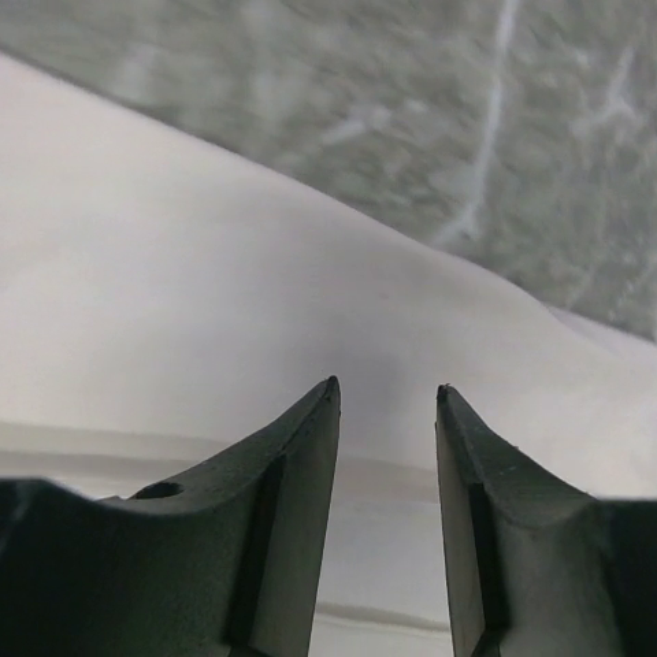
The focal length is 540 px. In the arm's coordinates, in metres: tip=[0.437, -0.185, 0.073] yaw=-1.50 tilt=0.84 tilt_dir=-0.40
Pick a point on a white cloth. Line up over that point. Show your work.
White cloth: pixel (169, 288)
Spot straight below the gripper: (325, 357)
Gap right in the image ≈ -0.052 m
Gap up in the image ≈ 0.027 m
Image right, in the arm's axes = (cos(yaw), sin(yaw)) = (cos(-1.50), sin(-1.50)) = (0.071, -0.997)
Image up, in the arm's axes = (-sin(yaw), cos(yaw)) = (0.997, 0.071)
Move = gap right × image right + gap up × image up = -0.052 × (0.071, -0.997) + 0.027 × (0.997, 0.071) = (0.023, 0.054) m
New position = tip + move = (0.437, -0.185) + (0.023, 0.054) = (0.460, -0.131) m
Distance to move = √(0.023² + 0.054²) = 0.059 m
Lined up to begin with (within 0.02 m)? 0.059 ≥ 0.02, so no
